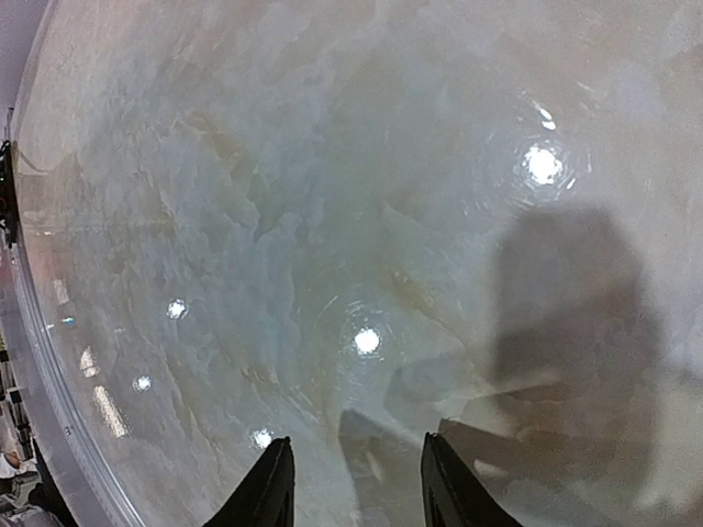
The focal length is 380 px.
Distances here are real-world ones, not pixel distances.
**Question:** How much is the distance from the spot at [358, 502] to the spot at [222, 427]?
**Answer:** It's about 0.073m.

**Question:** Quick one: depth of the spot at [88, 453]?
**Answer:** About 0.295m.

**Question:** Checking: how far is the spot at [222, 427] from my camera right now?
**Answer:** Somewhere near 0.156m.

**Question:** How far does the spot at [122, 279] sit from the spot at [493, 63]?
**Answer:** I get 0.215m.

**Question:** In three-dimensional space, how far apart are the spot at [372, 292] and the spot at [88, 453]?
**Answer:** approx 0.395m

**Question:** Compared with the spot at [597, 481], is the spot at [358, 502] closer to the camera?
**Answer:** nope

